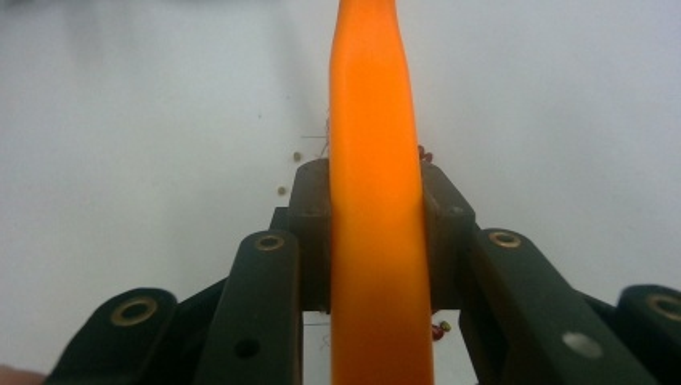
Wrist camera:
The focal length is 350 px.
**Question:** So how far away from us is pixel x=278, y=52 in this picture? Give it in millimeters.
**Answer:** Pixel x=278, y=52 sits about 223mm away.

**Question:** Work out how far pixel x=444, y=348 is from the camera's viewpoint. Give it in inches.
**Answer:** Estimated at 6.1in.

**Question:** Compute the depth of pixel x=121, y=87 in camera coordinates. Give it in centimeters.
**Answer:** Depth: 22.4cm.

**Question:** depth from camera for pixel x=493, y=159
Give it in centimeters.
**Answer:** About 18.5cm.

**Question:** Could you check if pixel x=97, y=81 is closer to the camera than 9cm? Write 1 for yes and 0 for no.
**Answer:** 0

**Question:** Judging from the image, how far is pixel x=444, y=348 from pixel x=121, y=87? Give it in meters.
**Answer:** That's roughly 0.244m.

